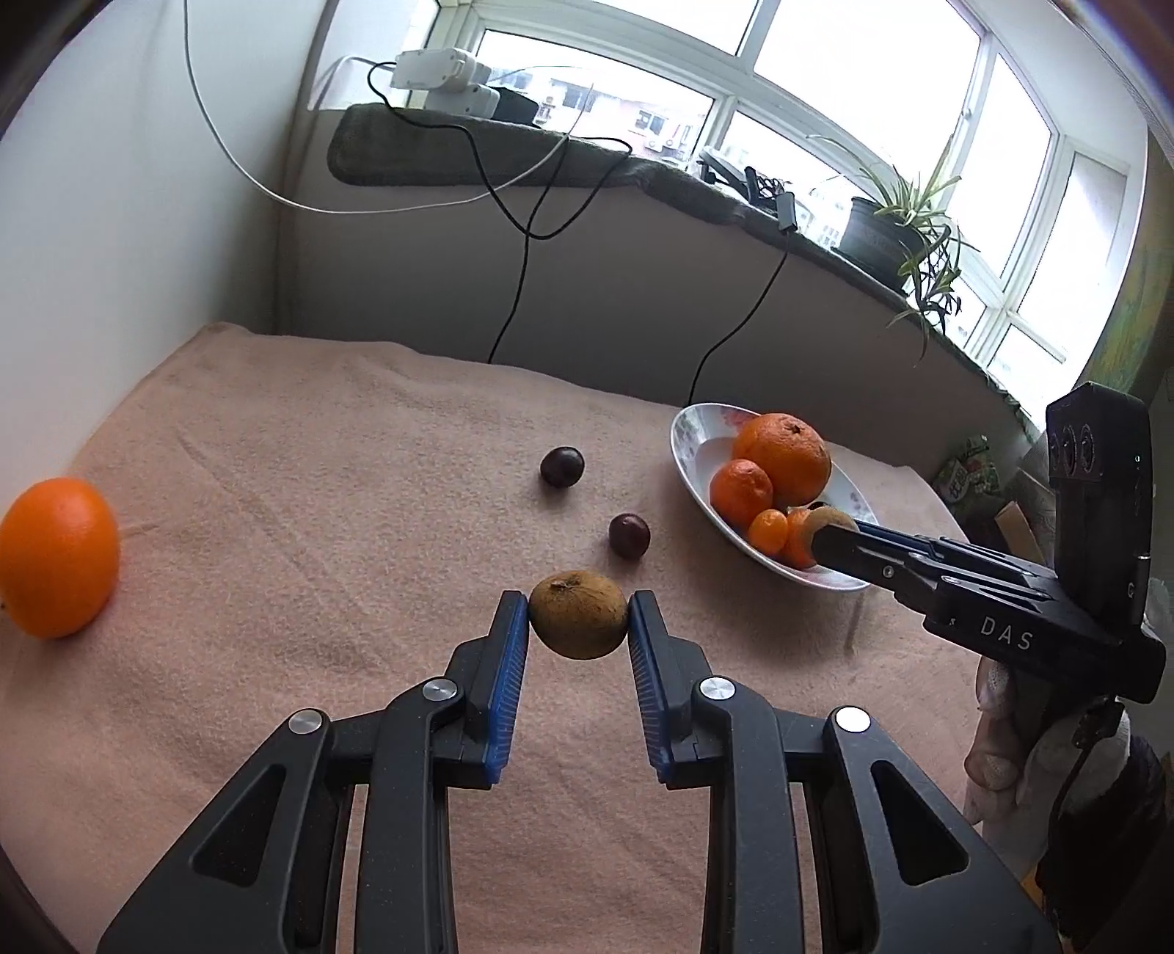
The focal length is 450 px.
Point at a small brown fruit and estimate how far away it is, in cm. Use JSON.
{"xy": [577, 610], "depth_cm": 10.8}
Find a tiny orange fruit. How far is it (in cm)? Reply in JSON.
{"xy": [739, 488], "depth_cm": 25.6}
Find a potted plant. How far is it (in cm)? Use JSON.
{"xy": [927, 246], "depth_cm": 37.4}
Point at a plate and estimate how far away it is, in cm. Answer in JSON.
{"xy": [703, 428], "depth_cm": 31.8}
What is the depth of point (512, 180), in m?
0.324
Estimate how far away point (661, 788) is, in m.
0.144
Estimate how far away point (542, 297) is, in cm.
43.2
